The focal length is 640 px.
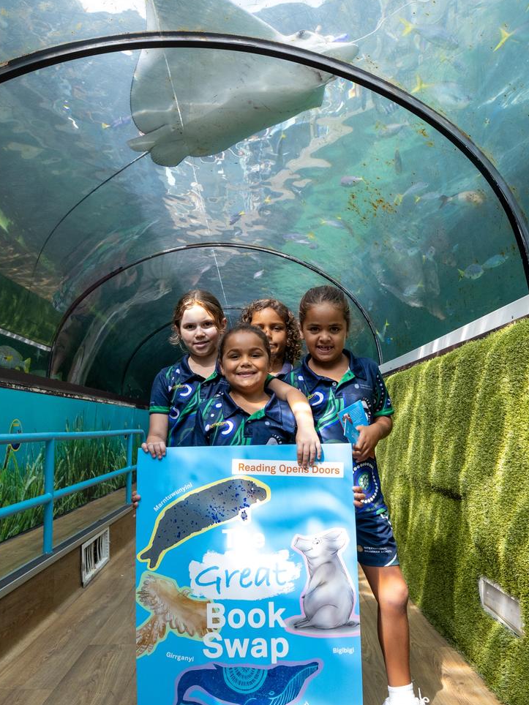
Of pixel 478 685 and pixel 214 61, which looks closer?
pixel 478 685

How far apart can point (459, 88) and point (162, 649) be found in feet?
13.1

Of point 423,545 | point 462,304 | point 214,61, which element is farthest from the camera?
point 462,304

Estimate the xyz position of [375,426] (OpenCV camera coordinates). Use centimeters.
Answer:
(40, 26, 229)

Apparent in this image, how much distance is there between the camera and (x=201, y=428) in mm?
2251

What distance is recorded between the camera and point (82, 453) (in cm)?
684

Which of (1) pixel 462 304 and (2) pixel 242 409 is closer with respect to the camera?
(2) pixel 242 409

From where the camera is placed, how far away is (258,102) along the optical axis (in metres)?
5.26

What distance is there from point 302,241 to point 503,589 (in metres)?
6.06

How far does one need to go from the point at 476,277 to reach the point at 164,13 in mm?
3076

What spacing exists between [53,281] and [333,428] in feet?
19.3

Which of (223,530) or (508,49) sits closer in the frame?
(223,530)

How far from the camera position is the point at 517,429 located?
2.34 meters

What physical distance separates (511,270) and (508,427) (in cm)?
260

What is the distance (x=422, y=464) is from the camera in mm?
3775

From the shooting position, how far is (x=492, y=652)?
8.17ft

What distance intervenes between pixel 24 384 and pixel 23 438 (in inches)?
94.0

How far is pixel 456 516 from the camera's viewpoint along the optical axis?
3074 mm

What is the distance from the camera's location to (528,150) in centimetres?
412

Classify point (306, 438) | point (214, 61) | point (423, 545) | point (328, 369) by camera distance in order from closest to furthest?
1. point (306, 438)
2. point (328, 369)
3. point (423, 545)
4. point (214, 61)

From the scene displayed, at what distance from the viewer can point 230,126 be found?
218 inches

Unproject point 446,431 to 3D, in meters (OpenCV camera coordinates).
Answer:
(0.94, 0.41, 3.31)

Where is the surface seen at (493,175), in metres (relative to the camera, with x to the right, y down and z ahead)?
(1.65, -1.28, 4.61)
